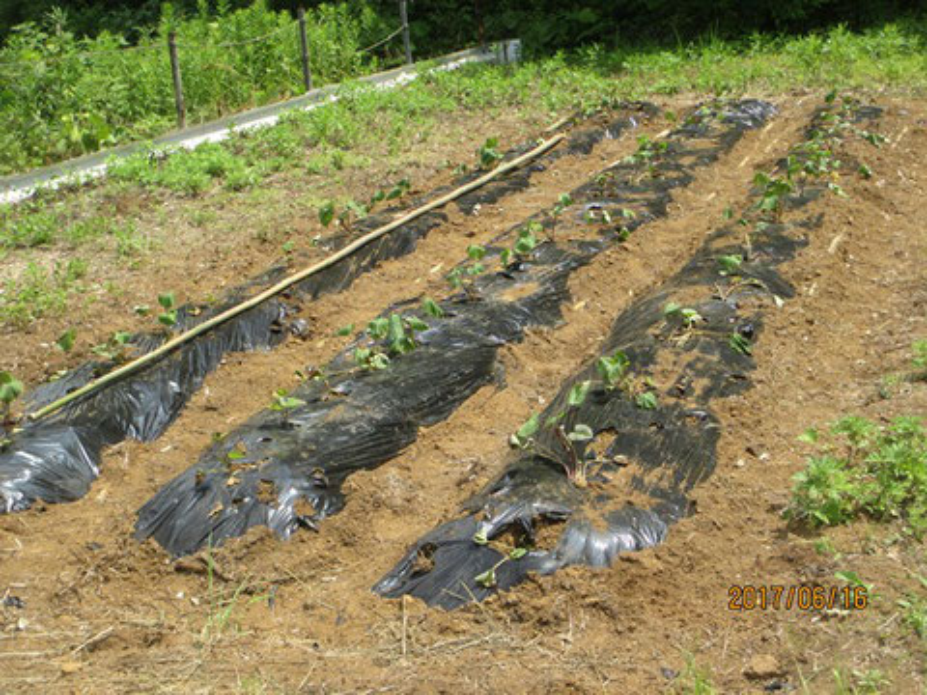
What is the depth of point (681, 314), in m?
5.45
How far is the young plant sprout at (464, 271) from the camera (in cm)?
677.7
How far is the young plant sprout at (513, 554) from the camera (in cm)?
380.5
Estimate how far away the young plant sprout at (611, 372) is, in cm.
478.7
